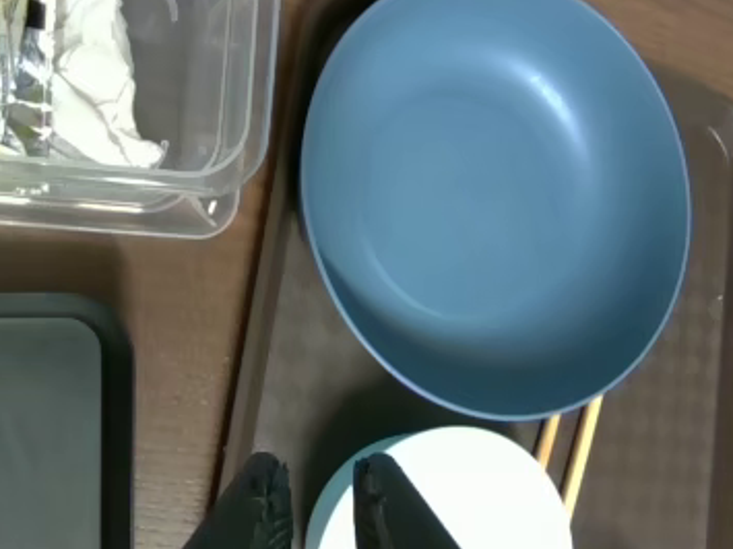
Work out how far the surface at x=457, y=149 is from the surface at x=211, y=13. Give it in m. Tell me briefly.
Measured point to point, the surface at x=457, y=149 and the surface at x=211, y=13 are 0.137 meters apart.

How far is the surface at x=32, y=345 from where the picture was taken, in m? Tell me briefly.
Looking through the camera, the surface at x=32, y=345 is about 0.261 meters away.

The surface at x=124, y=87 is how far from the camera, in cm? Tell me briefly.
The camera sees the surface at x=124, y=87 at a depth of 25.7 centimeters.

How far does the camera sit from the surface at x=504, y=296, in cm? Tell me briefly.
The distance from the camera to the surface at x=504, y=296 is 35.0 centimeters.

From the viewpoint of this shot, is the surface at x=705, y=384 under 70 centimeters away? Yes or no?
yes

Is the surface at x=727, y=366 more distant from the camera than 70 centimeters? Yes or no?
no

